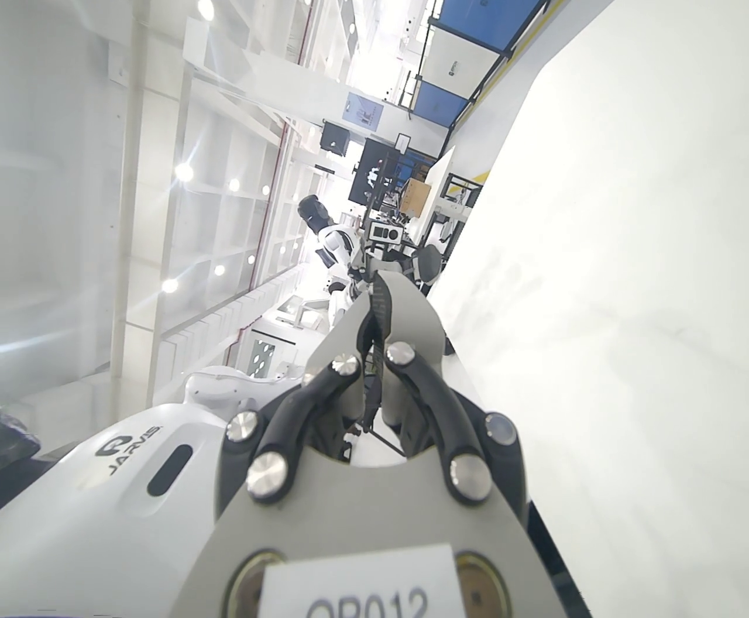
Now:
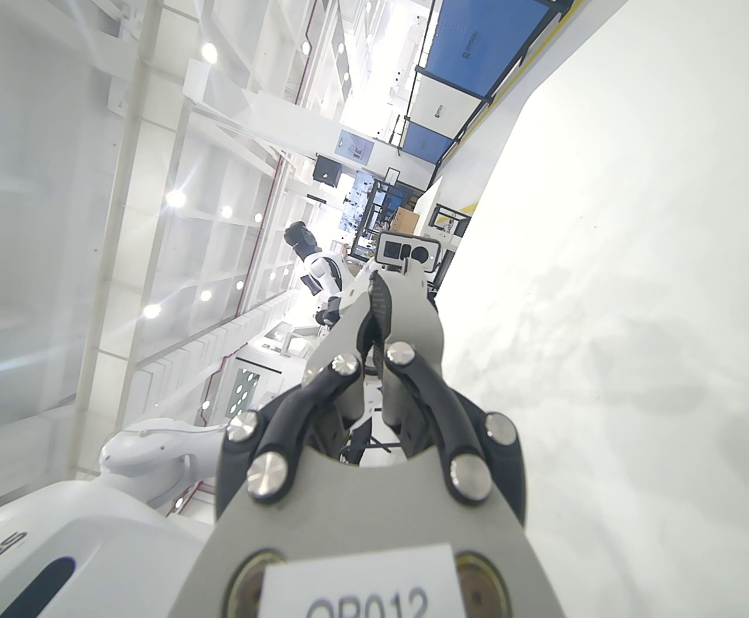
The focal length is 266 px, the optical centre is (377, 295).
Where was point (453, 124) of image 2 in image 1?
[468, 82]
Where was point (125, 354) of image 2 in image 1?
[150, 326]
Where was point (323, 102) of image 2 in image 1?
[327, 59]
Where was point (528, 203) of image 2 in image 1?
[533, 183]
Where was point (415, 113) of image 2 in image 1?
[428, 71]
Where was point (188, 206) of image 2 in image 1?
[196, 180]
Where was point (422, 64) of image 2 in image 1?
[436, 13]
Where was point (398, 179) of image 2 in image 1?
[409, 146]
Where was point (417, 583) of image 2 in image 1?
on the gripper
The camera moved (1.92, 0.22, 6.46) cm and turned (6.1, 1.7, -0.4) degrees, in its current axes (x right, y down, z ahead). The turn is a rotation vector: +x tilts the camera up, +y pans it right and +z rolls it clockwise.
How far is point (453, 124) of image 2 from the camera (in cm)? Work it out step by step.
Match in image 1: (468, 82)
Lens distortion: small
With the camera's turn undone = (468, 82) rotated by (-6.1, -1.7, 0.4) degrees = (454, 127)
Disparity in y = 127 - 124 = 3 px, too small to triangulate
Estimated depth: about 399.5 cm
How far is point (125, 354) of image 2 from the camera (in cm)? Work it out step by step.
Match in image 1: (150, 326)
Lens distortion: too large to triangulate
Estimated depth: about 289.8 cm
